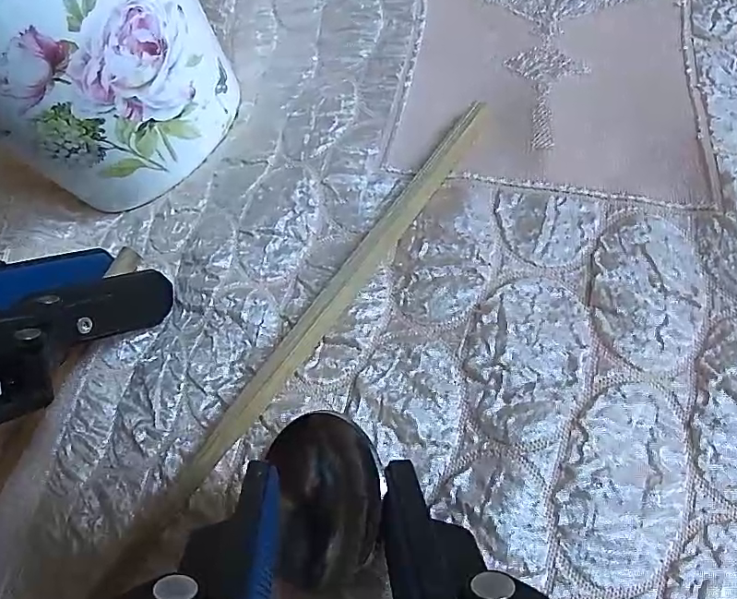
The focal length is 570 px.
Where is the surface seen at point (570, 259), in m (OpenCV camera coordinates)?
(0.051, -0.010, 0.138)

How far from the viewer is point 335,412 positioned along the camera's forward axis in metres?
0.138

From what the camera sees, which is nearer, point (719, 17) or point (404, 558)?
point (404, 558)

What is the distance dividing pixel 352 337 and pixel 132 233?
0.388ft

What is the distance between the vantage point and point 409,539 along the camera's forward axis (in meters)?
0.089

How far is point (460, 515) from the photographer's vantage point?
11.6cm

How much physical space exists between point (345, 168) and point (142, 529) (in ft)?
0.415

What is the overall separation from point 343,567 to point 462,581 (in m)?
0.035

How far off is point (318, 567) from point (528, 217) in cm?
10.2

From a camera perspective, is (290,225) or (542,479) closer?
(542,479)

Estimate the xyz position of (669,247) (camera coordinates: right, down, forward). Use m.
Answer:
(0.076, -0.014, 0.129)

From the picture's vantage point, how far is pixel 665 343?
118 mm

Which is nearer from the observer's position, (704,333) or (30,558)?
(704,333)

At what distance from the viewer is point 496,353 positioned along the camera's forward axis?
13.2 centimetres

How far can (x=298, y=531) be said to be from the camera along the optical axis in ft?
0.349

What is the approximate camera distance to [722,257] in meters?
0.122

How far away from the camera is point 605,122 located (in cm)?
15.3

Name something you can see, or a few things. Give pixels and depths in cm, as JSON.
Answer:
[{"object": "fan-patterned panel", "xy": [549, 32], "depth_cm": 17.4}, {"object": "holder", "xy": [89, 88], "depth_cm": 17.0}, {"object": "quilted pale cloth", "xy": [724, 375], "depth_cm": 10.9}, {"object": "thin bamboo chopstick", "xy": [357, 272], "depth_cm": 15.9}, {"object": "metal spoon", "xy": [325, 495], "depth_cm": 10.7}]
